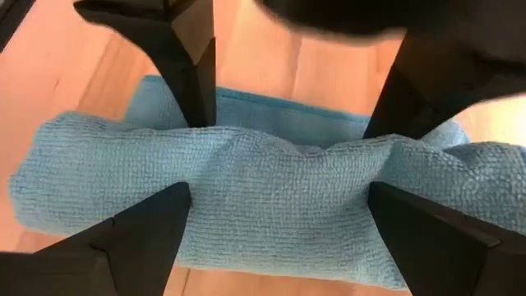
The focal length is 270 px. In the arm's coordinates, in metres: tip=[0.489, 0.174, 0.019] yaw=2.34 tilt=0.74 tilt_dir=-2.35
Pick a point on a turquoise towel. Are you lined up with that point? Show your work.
Turquoise towel: pixel (280, 169)
Where the gripper would land if it went straight down: (288, 194)
Offset right in the picture ≈ -0.004 m
Offset up in the picture ≈ 0.006 m
Picture right, in the arm's axes = (cos(yaw), sin(yaw)) = (cos(2.34), sin(2.34)) = (-0.696, 0.718)
Picture up, in the arm's axes = (-sin(yaw), cos(yaw)) = (-0.718, -0.696)
Move = offset right × picture right + offset up × picture up = -0.004 × (-0.696, 0.718) + 0.006 × (-0.718, -0.696) = (-0.002, -0.007) m
Target = tip + move = (0.489, 0.174) + (-0.002, -0.007) = (0.487, 0.167) m
Length of the move = √((-0.002)² + (-0.007)²) = 0.007 m
Lined up (within 0.02 m)? 0.007 < 0.02, so yes
